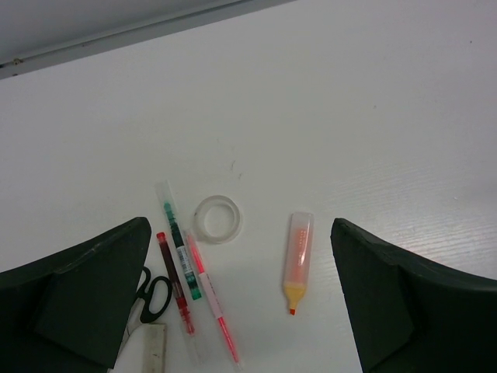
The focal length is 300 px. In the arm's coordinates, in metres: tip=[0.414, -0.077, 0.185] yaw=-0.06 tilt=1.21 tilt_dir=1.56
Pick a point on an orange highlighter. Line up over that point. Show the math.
Orange highlighter: at (303, 221)
Where the gripper would land: (269, 260)
Offset right in the picture ≈ 0.038 m
Offset up in the picture ≈ 0.040 m
Picture right, in the arm's axes = (cos(yaw), sin(yaw)) = (cos(-0.06), sin(-0.06)) = (0.998, -0.060)
Picture up, in the arm's axes = (-sin(yaw), cos(yaw)) = (0.060, 0.998)
Move = offset right × picture right + offset up × picture up = 0.038 × (0.998, -0.060) + 0.040 × (0.060, 0.998) = (0.040, 0.038) m
Target = tip + move = (0.414, -0.077) + (0.040, 0.038) = (0.454, -0.039) m
Distance to move = √(0.040² + 0.038²) = 0.055 m
Lined up before the move (within 0.02 m)? 0.055 ≥ 0.02, so no
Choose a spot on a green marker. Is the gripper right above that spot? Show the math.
Green marker: at (166, 198)
Where the gripper would land: (269, 260)
Offset right in the picture ≈ -0.118 m
Offset up in the picture ≈ 0.073 m
Picture right, in the arm's axes = (cos(yaw), sin(yaw)) = (cos(-0.06), sin(-0.06)) = (0.998, -0.060)
Picture up, in the arm's axes = (-sin(yaw), cos(yaw)) = (0.060, 0.998)
Move = offset right × picture right + offset up × picture up = -0.118 × (0.998, -0.060) + 0.073 × (0.060, 0.998) = (-0.113, 0.080) m
Target = tip + move = (0.414, -0.077) + (-0.113, 0.080) = (0.301, 0.003) m
Distance to move = √((-0.113)² + 0.080²) = 0.138 m
Lined up (within 0.02 m)? 0.138 ≥ 0.02, so no
